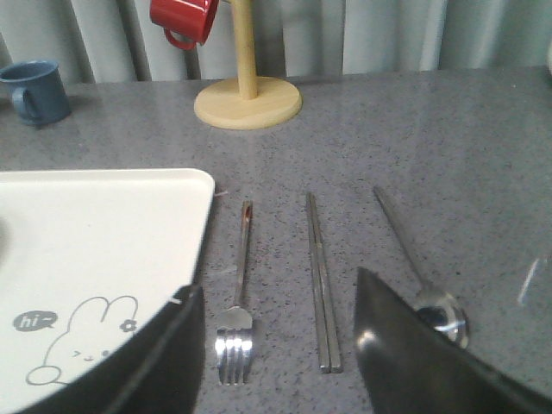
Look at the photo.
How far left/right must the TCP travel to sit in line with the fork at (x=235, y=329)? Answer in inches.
1.2 left
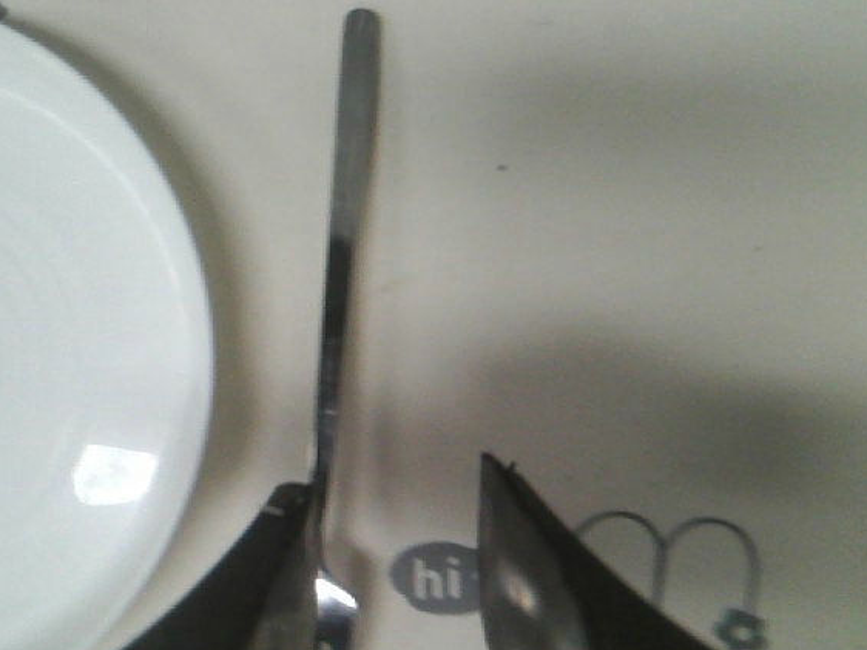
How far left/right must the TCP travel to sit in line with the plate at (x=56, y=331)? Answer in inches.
3.5 left
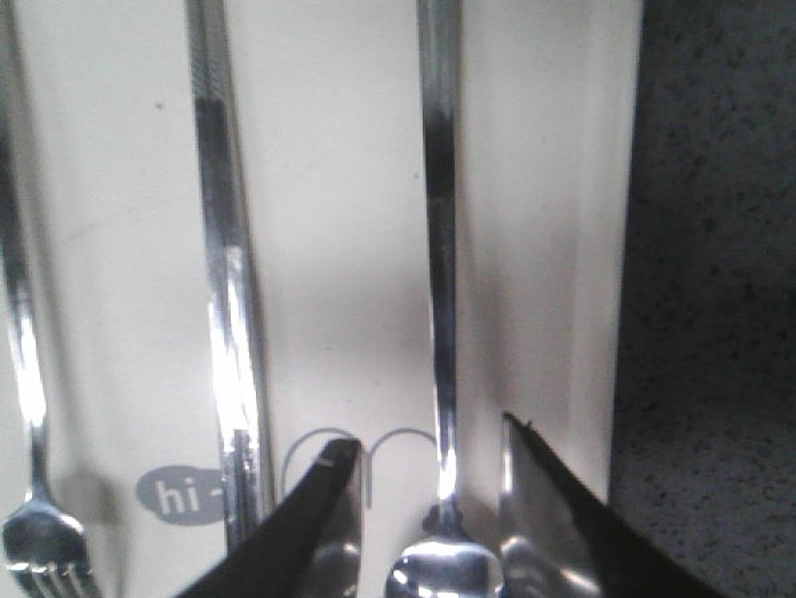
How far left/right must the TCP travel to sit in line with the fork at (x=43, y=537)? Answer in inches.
4.1 left
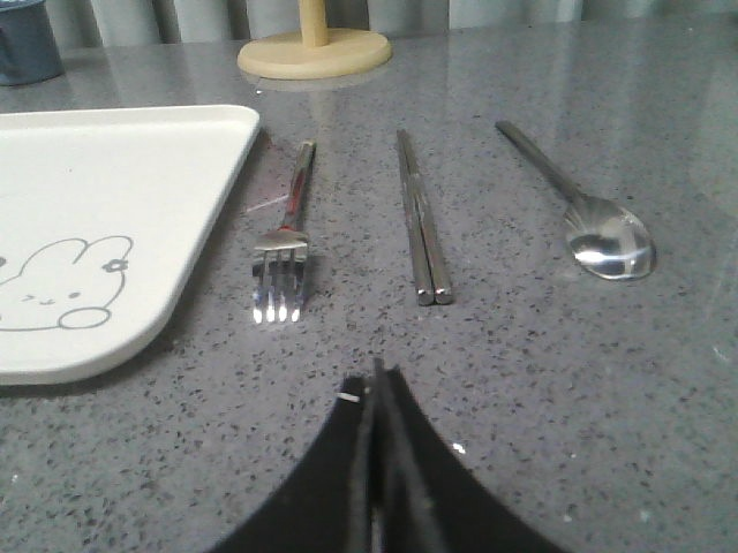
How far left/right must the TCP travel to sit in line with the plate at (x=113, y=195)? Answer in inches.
5.8 left
